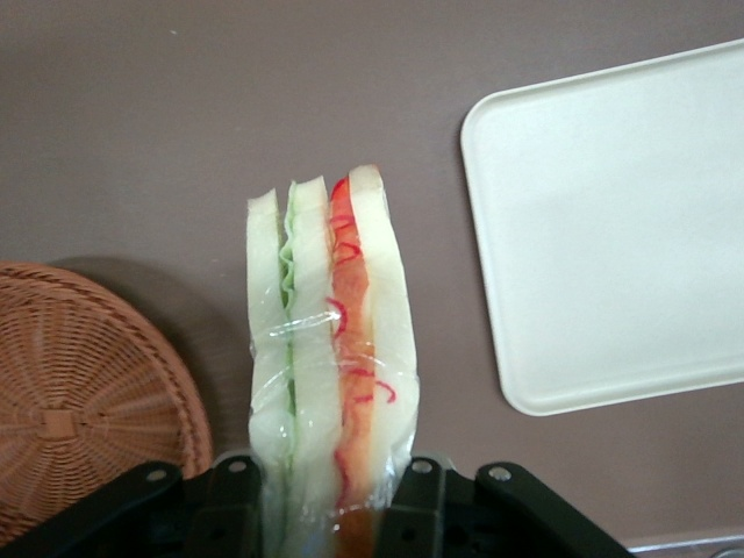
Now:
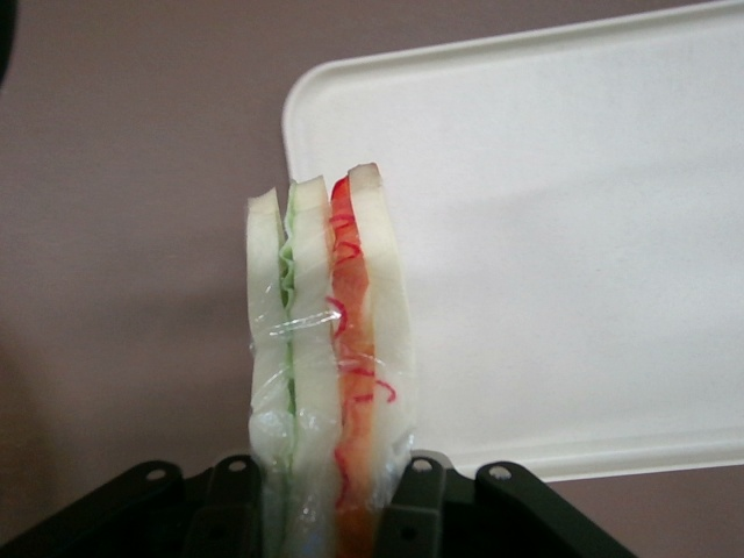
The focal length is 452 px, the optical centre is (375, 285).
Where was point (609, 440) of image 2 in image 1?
[708, 360]
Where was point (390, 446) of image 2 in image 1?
moved
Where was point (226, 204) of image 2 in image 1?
[410, 200]
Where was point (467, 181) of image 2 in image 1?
[595, 171]
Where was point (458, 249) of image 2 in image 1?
[589, 222]
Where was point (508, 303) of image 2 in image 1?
[628, 261]
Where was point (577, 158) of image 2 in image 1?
[677, 148]
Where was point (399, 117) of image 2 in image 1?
[543, 127]
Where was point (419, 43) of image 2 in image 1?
[555, 71]
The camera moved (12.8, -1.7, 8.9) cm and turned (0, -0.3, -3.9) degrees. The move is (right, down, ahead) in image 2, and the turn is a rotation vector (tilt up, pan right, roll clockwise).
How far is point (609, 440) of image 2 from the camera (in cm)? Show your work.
Match in image 1: (708, 360)
Lens distortion: small
Without the rotation = (708, 360) rotated by (0, 0.3, 3.9) degrees = (706, 383)
Parallax in x = 706 − 609 = 97 px
Pixels from centre = 706 − 375 = 331 px
Depth = (focal length × move right − pixels from centre × move ahead) ÷ parallax = (452 × 12.8 − 331 × 8.9) ÷ 97 = (5785.6 − 2945.9) ÷ 97 = 2839.7 ÷ 97 = 29.3 cm
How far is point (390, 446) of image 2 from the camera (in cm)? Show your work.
Match in image 1: it moved, so can't triangulate
Depth ≈ 12.1 cm
